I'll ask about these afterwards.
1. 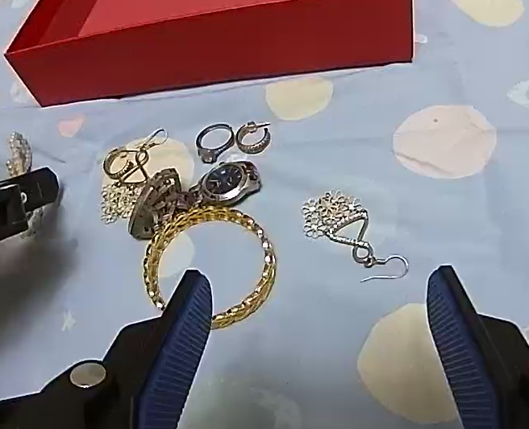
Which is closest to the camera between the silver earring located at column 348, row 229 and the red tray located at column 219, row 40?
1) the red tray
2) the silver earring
2
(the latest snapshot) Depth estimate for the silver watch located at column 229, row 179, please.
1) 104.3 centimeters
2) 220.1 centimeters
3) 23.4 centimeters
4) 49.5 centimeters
3
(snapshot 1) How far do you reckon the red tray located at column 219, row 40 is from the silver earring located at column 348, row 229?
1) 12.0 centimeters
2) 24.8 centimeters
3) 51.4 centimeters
1
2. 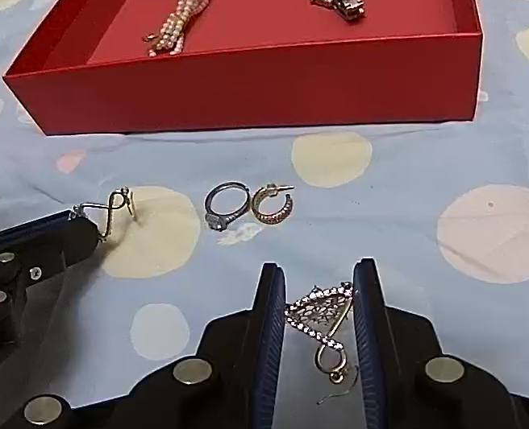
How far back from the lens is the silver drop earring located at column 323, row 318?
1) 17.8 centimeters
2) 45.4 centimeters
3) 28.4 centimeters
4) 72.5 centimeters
1
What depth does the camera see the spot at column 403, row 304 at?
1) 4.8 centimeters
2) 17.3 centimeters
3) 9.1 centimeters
2
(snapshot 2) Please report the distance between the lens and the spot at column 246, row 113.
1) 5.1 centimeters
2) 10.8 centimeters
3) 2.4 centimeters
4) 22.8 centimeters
4
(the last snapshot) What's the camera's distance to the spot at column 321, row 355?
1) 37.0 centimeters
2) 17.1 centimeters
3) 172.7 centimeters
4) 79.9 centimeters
2
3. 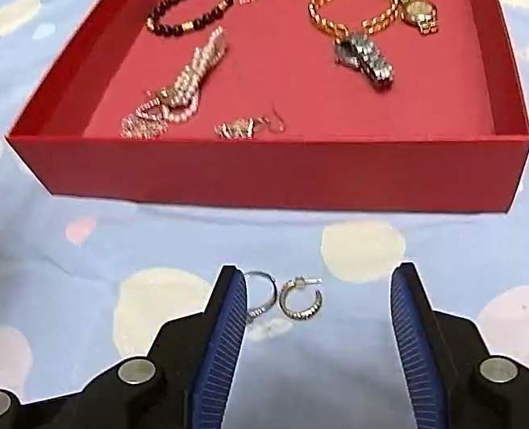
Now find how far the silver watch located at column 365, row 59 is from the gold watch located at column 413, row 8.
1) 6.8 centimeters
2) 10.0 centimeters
1
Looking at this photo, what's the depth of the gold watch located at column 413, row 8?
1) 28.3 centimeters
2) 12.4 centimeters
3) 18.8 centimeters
1
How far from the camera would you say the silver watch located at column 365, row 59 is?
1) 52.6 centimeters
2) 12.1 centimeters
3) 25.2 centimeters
3
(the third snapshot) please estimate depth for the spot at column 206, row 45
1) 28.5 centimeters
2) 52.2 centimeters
1
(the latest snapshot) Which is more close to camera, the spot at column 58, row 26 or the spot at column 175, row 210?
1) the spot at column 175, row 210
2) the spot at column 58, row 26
1
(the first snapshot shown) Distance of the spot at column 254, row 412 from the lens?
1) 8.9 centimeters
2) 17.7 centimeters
2
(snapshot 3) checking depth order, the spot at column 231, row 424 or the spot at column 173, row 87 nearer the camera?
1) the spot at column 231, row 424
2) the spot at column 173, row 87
1
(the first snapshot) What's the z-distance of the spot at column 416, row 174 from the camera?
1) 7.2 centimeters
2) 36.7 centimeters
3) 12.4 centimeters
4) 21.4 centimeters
4
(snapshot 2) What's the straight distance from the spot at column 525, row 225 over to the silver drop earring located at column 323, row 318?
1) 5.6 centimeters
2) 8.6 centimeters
2
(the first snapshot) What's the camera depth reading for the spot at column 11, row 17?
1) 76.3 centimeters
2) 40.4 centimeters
2
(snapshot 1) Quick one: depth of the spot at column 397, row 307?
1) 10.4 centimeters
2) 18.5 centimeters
2
